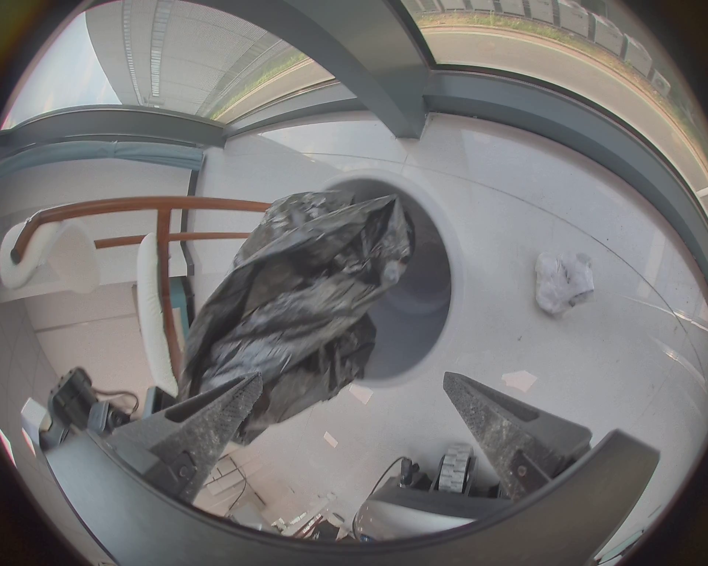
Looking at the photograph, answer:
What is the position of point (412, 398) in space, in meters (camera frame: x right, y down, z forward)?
(0.144, 0.281, 0.411)

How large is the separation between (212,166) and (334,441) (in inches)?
81.82

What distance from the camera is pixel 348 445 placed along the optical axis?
56.7cm

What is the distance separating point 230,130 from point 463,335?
1552mm

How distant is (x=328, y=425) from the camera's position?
61.9cm

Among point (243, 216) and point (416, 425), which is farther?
point (243, 216)

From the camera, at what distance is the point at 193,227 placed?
5.503 feet

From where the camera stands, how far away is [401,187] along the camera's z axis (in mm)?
146

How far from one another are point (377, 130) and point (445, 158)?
0.625 ft

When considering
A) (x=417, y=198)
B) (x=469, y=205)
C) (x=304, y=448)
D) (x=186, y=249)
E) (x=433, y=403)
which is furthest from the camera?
(x=186, y=249)

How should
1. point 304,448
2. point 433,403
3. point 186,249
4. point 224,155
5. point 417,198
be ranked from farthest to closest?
1. point 186,249
2. point 224,155
3. point 304,448
4. point 433,403
5. point 417,198

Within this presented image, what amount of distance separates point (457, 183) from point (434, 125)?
0.471 feet

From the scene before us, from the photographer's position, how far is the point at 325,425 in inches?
24.75

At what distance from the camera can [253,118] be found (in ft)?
2.219

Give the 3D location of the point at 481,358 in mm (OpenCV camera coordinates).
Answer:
(250, 147, 316)

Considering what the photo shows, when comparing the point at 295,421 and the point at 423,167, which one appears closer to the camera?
the point at 423,167

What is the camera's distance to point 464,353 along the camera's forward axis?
0.335 metres

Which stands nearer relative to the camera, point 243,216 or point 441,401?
point 441,401

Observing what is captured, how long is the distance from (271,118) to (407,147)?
619mm

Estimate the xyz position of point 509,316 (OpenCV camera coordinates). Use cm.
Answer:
(28.0, 6.0, 28.1)

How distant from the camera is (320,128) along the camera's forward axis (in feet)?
1.620

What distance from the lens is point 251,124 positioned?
0.694 metres

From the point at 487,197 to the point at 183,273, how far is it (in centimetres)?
273.4
